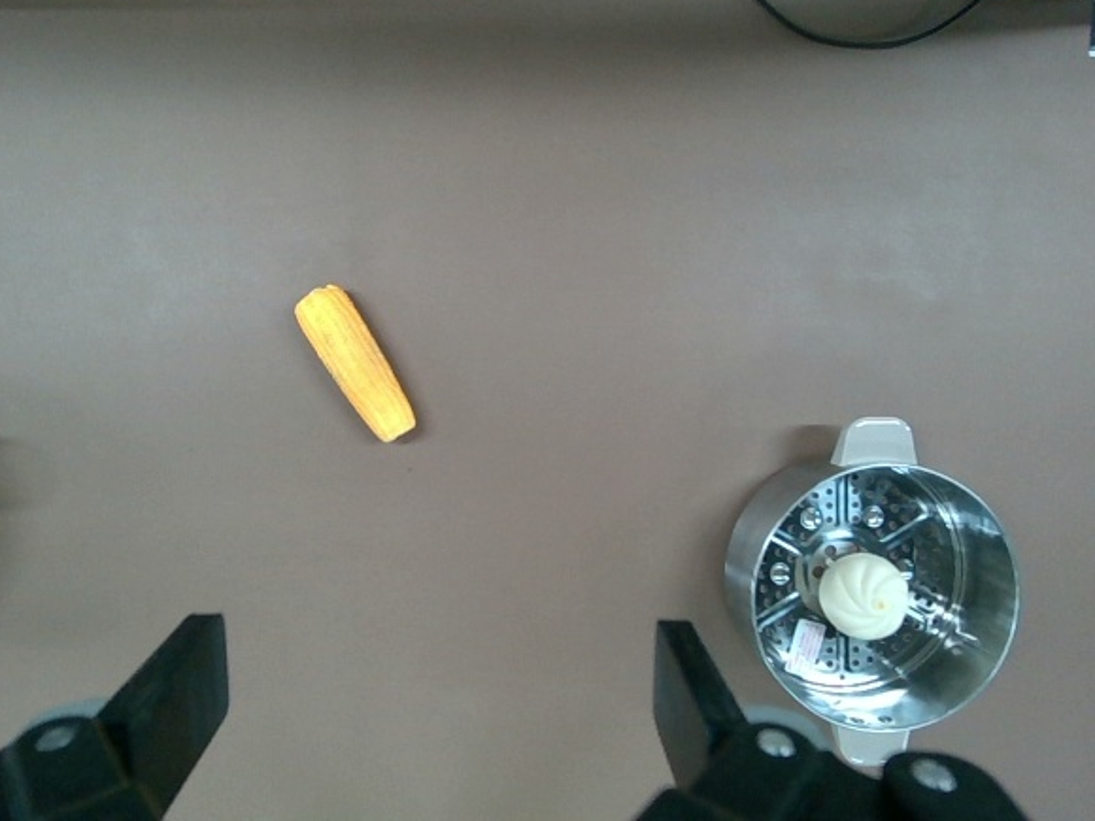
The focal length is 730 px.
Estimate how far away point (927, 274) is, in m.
0.700
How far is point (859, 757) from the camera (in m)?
0.695
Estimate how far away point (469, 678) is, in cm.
71.1
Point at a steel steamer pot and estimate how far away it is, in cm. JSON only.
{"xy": [944, 623], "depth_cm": 68.8}
